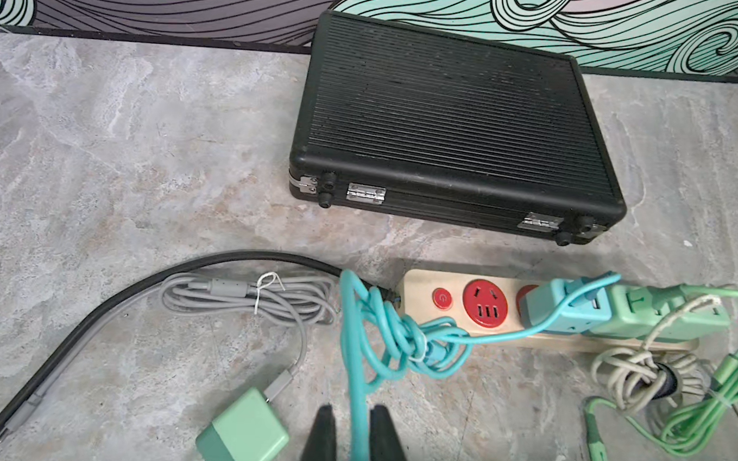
Which is at a greater distance from the camera, the point at [47, 1] or the point at [272, 308]?
A) the point at [47, 1]
B) the point at [272, 308]
A
What's the camera depth reading for the point at [509, 384]?
A) 24.0 inches
B) 48.4 inches
C) 97.8 inches
D) 11.9 inches
D
please estimate depth for the point at [266, 322]
A) 11.5 inches
B) 6.3 inches
A
Please compare the point at [287, 307] and the point at [291, 134] and say which is nearer to the camera.
A) the point at [287, 307]
B) the point at [291, 134]
A
What's the distance to the point at [509, 147] from the camera position?
A) 26.1 inches
B) 13.2 inches
B
What's the distance between the point at [272, 308] and the point at [287, 307]?
0.6 inches
